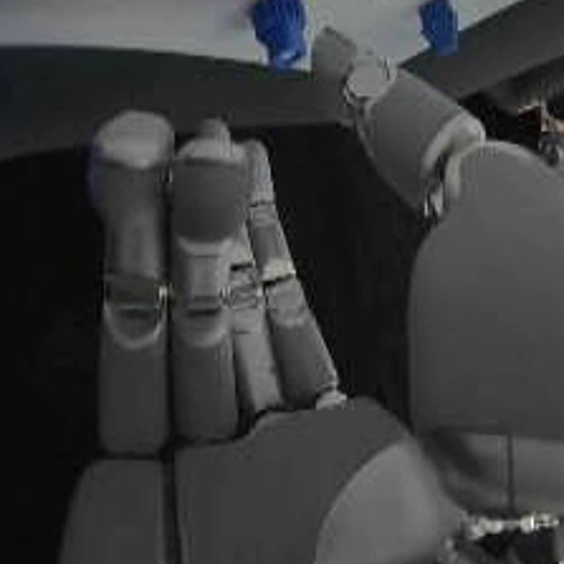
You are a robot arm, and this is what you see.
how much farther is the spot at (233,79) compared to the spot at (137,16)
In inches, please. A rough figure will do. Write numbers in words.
Four inches

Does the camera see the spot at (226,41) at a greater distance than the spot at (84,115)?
No

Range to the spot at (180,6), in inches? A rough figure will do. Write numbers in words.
Four inches

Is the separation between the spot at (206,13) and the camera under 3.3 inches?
No

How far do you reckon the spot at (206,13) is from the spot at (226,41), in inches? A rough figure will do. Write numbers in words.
One inch

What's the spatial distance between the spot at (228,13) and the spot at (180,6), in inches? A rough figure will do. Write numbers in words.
One inch

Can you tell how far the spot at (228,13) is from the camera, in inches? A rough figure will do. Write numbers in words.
Five inches

